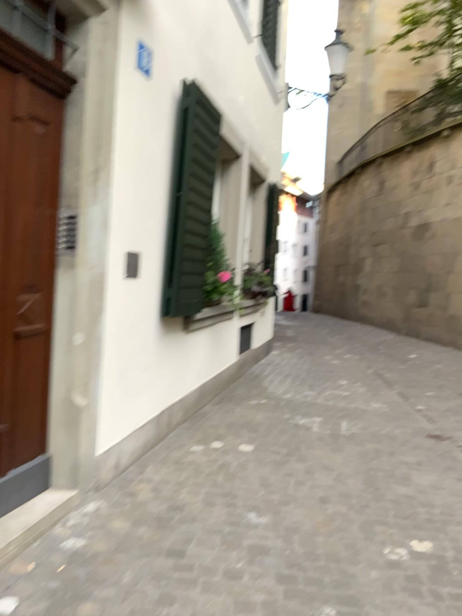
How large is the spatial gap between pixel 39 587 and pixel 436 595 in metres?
1.57

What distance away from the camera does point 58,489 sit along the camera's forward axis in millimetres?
2798

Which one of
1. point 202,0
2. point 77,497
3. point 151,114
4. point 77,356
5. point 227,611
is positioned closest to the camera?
point 227,611

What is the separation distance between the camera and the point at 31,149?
251cm

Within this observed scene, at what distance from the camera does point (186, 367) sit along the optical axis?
164 inches

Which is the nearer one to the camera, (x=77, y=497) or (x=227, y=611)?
(x=227, y=611)

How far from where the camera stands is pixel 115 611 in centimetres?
206

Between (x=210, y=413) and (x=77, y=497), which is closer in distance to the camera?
(x=77, y=497)

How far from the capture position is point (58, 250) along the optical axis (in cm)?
272

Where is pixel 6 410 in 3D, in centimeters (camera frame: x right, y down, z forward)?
(-94, 43, 246)

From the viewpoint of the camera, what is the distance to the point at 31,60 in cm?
237

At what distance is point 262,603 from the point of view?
7.08ft

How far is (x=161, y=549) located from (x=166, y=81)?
8.51 feet

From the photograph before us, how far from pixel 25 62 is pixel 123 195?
0.82m

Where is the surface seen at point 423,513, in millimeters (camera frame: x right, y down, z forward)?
(1006, 1082, 3069)

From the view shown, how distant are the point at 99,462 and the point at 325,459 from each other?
150cm

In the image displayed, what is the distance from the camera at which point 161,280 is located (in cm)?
364

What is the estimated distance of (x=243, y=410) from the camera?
15.8ft

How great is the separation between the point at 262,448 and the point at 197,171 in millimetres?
1901

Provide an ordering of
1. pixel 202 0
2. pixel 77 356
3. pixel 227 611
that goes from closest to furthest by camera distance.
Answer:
1. pixel 227 611
2. pixel 77 356
3. pixel 202 0

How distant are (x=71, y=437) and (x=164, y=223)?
1412mm

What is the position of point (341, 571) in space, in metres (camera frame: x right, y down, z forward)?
(0.47, 1.11, 2.48)
